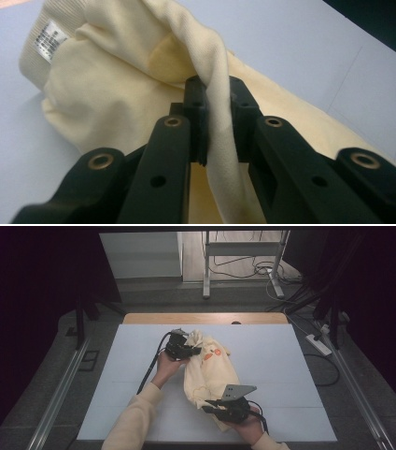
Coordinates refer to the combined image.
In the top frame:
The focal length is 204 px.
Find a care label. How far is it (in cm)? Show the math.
Pixel: (47, 39)
Edge pixels: (39, 54), (59, 27)
Apparent size = sqrt((59 - 39)^2 + (54 - 27)^2) = 34 px
Real size ≈ 2.3 cm
Distance from the camera = focal length * real size / apparent size = 204 * 2.3 / 34 = 13.8 cm
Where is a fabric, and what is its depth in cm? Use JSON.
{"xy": [219, 122], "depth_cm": 9.0}
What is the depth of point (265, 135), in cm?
7.3
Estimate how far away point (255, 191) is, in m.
0.08
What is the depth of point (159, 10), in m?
0.11
